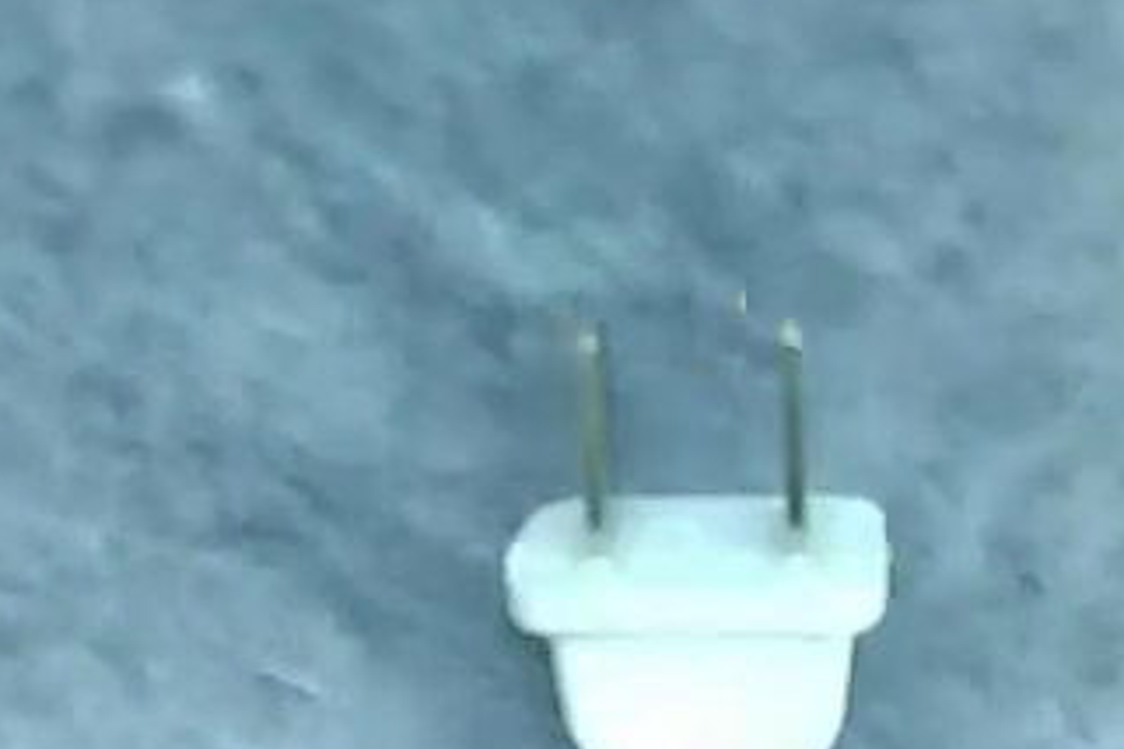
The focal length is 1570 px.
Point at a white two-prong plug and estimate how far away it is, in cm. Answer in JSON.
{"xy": [702, 621], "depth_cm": 10.2}
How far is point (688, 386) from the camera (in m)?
0.104
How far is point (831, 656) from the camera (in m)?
0.104
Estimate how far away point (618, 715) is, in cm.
10.5
